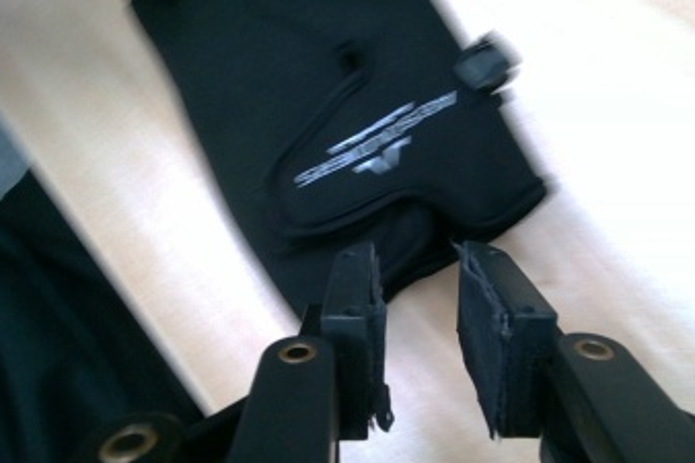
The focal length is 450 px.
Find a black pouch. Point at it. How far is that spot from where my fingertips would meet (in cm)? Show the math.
Where the fingertips would meet: pixel (415, 272), depth ≈ 11.2 cm
Black pouch: pixel (362, 151), depth ≈ 14.0 cm
Forward = object depth - fingertip depth = 14.0 - 11.2 = 2.8 cm
Right of the fingertips ≈ -1.4 cm
Down from the fingertips ≈ -3.6 cm
Straight-line distance = sqrt(forward^2 + right^2 + down^2) = sqrt(2.8^2 + (-1.4)^2 + (-3.6)^2) = 4.8 cm
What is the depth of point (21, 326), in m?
0.211
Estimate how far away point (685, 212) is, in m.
0.142
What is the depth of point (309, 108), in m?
0.159
